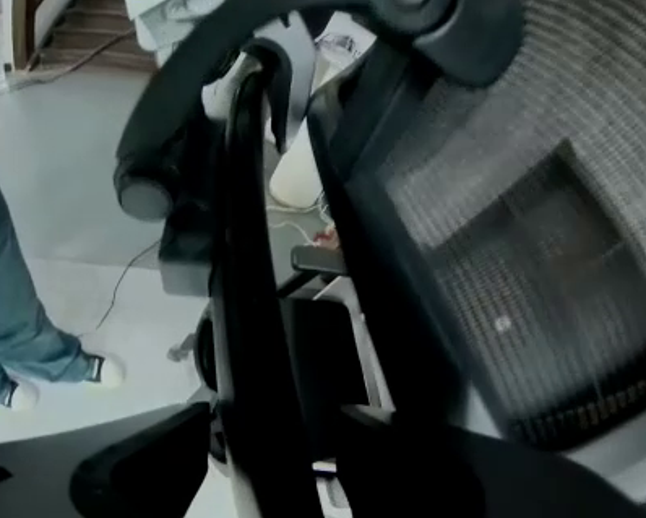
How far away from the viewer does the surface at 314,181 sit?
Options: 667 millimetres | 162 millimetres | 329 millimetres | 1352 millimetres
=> 1352 millimetres
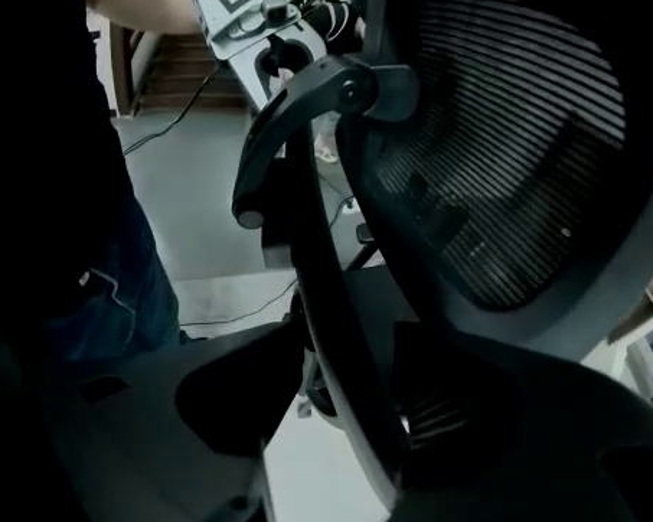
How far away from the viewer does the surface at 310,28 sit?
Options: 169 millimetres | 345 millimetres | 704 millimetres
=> 169 millimetres
